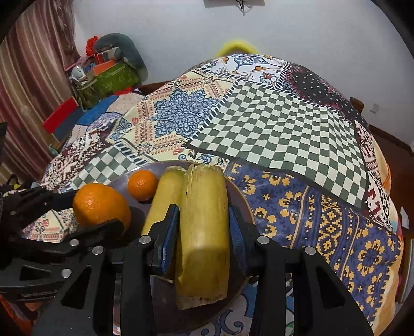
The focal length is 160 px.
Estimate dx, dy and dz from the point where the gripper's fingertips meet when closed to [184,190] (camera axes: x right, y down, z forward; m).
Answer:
(-0.015, -0.022, -0.007)

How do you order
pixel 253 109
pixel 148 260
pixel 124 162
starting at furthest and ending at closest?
pixel 253 109 → pixel 124 162 → pixel 148 260

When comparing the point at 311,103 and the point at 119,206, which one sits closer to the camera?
the point at 119,206

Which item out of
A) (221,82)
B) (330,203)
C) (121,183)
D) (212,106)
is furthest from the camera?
(221,82)

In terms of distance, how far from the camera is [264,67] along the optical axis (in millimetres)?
299

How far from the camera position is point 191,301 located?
77 millimetres

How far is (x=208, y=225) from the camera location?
0.098 metres

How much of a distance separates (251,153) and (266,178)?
0.041 m

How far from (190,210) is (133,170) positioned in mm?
139

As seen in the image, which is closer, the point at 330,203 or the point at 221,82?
the point at 330,203

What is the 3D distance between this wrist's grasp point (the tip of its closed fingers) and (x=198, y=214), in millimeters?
28

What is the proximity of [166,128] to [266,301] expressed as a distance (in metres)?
0.263

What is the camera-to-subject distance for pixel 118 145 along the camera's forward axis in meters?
0.227

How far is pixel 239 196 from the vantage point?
0.488 feet

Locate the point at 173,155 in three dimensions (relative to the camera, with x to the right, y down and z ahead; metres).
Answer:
(-0.041, -0.023, 0.225)

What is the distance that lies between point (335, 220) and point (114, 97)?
1076mm

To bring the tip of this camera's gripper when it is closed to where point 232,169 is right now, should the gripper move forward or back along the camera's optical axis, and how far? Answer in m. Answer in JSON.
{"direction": "forward", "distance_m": 0.059}

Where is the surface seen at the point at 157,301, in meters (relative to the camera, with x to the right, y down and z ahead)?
(-0.037, 0.109, 0.097)

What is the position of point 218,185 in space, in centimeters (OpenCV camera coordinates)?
(1.3, 1.1, 12.2)

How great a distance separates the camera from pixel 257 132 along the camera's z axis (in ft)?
0.708

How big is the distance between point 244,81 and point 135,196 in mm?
296

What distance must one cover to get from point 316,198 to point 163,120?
0.844 feet

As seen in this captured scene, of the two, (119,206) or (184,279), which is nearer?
(184,279)

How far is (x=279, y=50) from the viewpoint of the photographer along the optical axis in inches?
30.82

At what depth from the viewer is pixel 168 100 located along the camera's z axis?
299mm

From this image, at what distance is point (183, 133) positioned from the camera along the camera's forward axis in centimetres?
24.7

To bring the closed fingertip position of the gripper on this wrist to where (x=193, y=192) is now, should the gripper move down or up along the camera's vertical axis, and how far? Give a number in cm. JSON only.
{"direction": "up", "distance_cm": 2.1}
